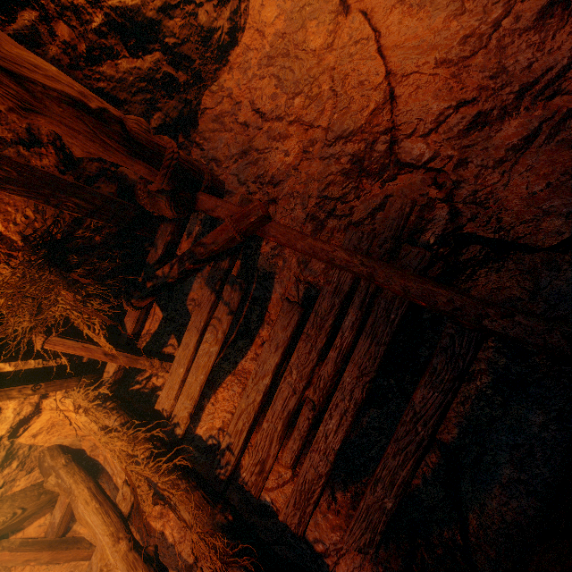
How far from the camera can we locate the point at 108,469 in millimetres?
3746

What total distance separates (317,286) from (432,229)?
1.14 m

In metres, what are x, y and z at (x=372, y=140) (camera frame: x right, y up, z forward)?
(0.85, 1.43, 2.82)

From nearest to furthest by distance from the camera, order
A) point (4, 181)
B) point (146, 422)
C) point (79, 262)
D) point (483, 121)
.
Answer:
1. point (4, 181)
2. point (483, 121)
3. point (79, 262)
4. point (146, 422)

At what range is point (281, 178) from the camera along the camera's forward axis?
3289mm

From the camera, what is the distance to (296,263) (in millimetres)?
3000

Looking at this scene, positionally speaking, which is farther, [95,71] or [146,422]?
[146,422]

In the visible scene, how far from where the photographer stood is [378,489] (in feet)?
7.30

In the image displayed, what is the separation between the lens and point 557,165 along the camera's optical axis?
7.30ft

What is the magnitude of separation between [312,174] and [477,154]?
151 cm

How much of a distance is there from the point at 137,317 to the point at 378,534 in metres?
3.06

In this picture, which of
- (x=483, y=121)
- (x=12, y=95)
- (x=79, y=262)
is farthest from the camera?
(x=79, y=262)

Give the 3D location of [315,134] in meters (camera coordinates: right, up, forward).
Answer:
(0.33, 1.66, 3.14)

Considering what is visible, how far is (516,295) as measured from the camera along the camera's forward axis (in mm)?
2209

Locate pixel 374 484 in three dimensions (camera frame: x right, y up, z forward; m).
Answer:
(0.69, -1.56, 2.24)

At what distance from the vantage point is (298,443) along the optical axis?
8.42 feet

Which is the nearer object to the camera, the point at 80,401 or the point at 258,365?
the point at 258,365

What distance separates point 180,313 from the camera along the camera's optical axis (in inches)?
152

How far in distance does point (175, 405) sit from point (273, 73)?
406 centimetres

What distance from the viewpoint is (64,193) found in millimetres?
2496

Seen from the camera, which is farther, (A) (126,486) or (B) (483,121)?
(A) (126,486)

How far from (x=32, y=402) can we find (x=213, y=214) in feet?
10.1

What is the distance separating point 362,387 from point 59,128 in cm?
298
